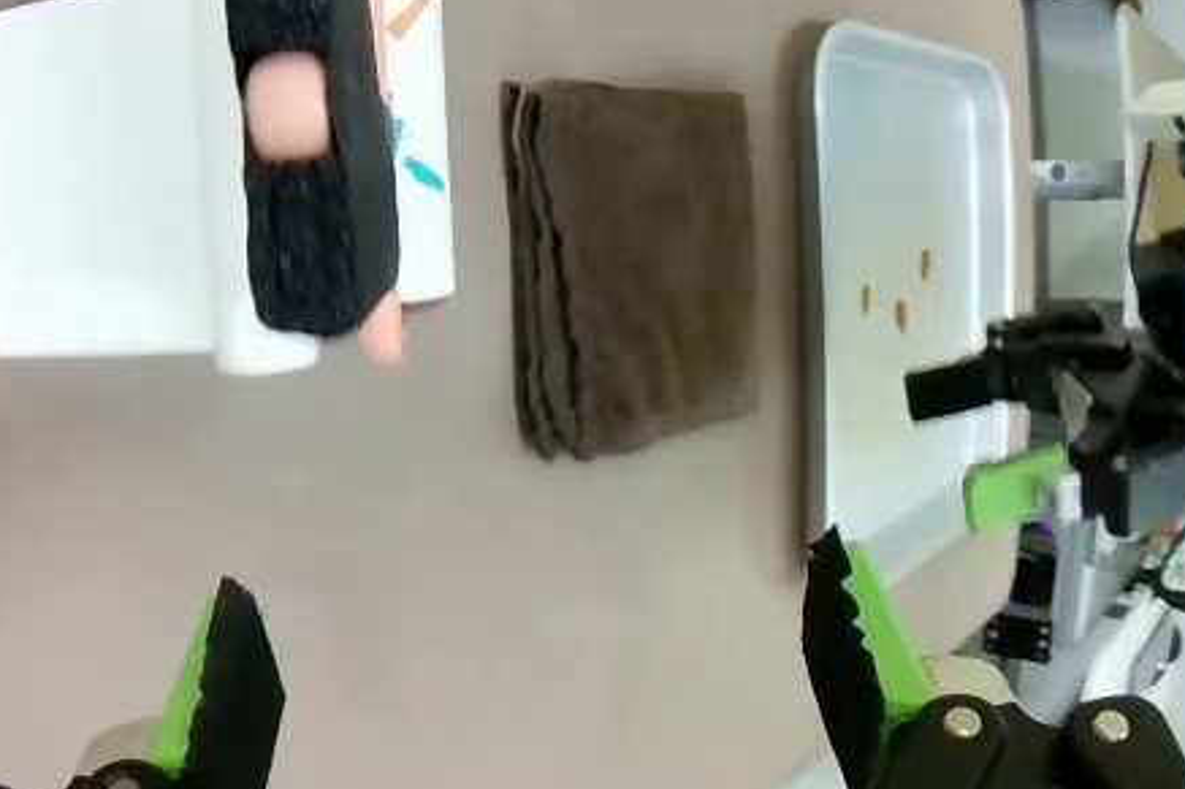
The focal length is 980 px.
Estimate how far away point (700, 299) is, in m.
0.478
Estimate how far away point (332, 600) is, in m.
0.358
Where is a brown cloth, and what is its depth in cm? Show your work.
Position in the image: (630, 183)
Edge pixels: (623, 89), (642, 447)
Size in the image = sqrt((642 - 623)^2 + (447 - 89)^2) = 359 px
True size ≈ 16.5 cm
Distance from the camera = focal length * true size / size in the image = 980 * 16.5 / 359 = 45.0 cm
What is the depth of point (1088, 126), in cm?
291.7
